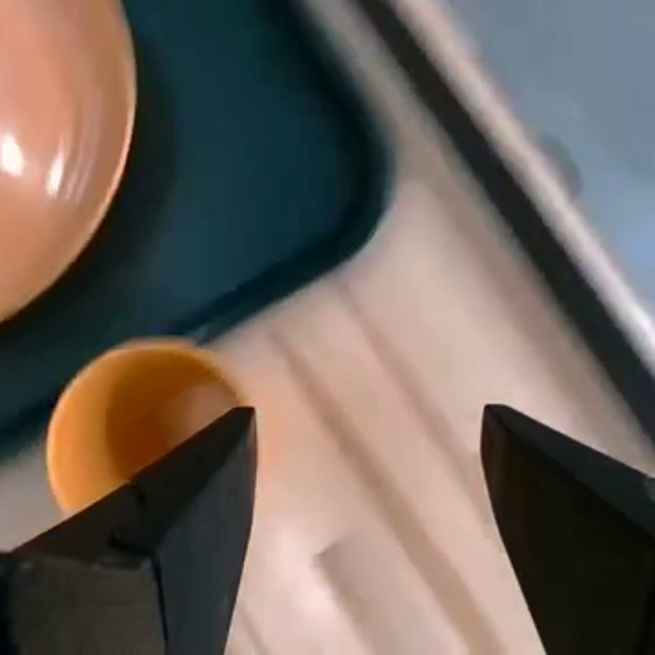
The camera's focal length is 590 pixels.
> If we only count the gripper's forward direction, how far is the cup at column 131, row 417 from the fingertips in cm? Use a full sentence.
Projected onto the approach axis, the distance from the fingertips to the cup at column 131, row 417 comes to 17.2 cm.
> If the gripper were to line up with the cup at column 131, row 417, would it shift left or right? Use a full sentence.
From the hand's current position, the cup at column 131, row 417 is to the left.
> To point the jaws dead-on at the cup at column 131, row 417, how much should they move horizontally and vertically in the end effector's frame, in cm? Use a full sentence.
The sideways and vertical offset from the gripper's axis to the cup at column 131, row 417 is 10.7 cm left and 9.3 cm down.
